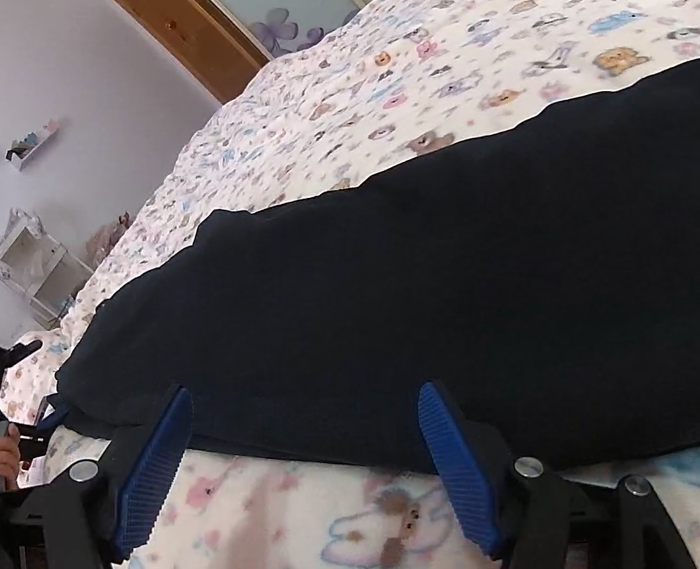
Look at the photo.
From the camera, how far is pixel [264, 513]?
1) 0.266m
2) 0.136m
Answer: 2
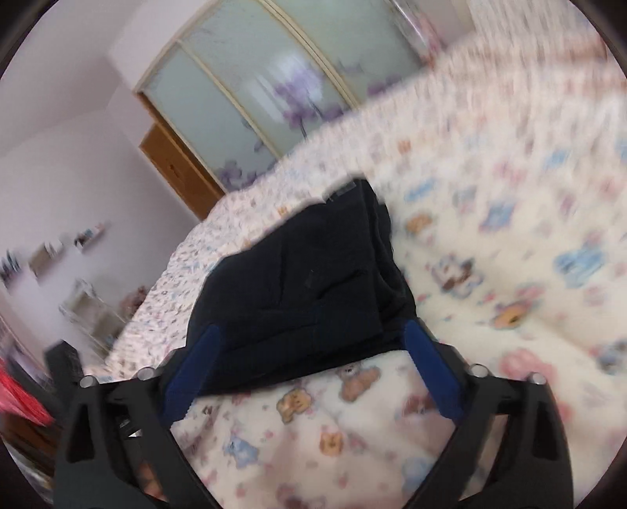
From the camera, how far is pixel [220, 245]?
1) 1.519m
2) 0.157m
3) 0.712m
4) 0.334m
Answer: 3
